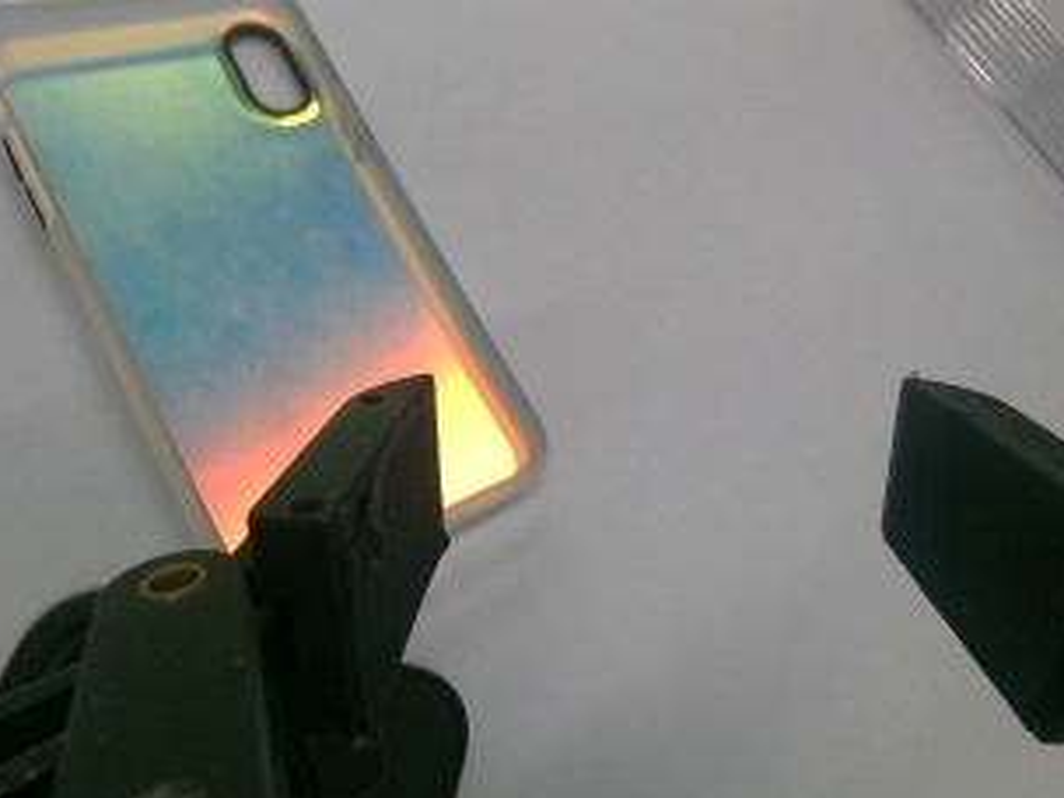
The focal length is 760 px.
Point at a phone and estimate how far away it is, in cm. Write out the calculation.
Pixel: (264, 285)
Endpoints: (99, 331), (396, 183)
Apparent span = √((396 − 99)² + (331 − 183)²) = 332 px
Actual span ≈ 7.9 cm
Distance from the camera = focal length × actual span ÷ apparent span = 760 × 7.9 ÷ 332 = 18.1 cm
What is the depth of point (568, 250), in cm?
21.0
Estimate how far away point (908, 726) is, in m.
0.189
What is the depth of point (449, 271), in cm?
19.4
